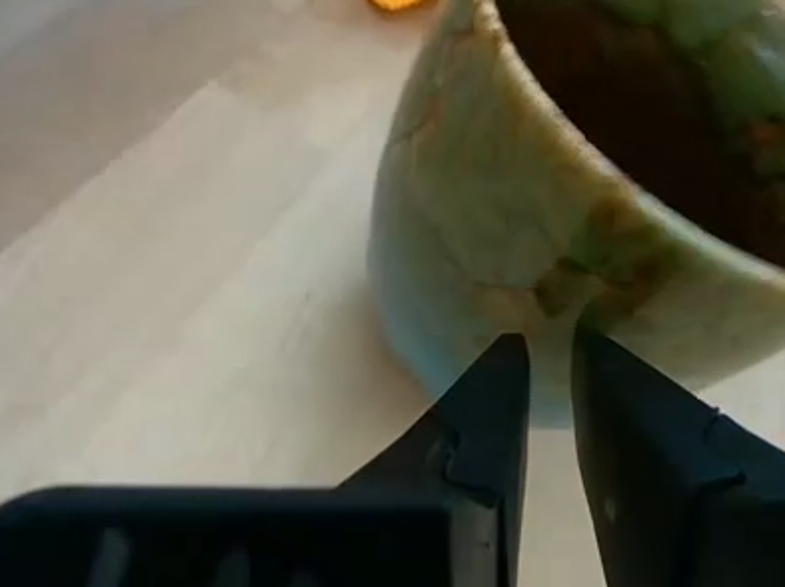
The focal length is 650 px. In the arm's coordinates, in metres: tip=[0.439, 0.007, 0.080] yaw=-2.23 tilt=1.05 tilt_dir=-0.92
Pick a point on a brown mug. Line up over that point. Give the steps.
Brown mug: pixel (636, 74)
Going straight down, the gripper lands at: (392, 495)
Gap right in the image ≈ 0.028 m
Gap up in the image ≈ 0.084 m
Image right, in the arm's axes = (cos(yaw), sin(yaw)) = (cos(-2.23), sin(-2.23)) = (-0.612, -0.790)
Image up, in the arm's axes = (-sin(yaw), cos(yaw)) = (0.790, -0.612)
Move = gap right * image right + gap up * image up = 0.028 * (-0.612, -0.790) + 0.084 * (0.790, -0.612) = (0.049, -0.074) m
New position = tip + move = (0.439, 0.007) + (0.049, -0.074) = (0.488, -0.067) m
Length of the move = sqrt(0.049^2 + (-0.074)^2) = 0.089 m
Lined up already (within 0.02 m)? 0.089 >= 0.02, so no
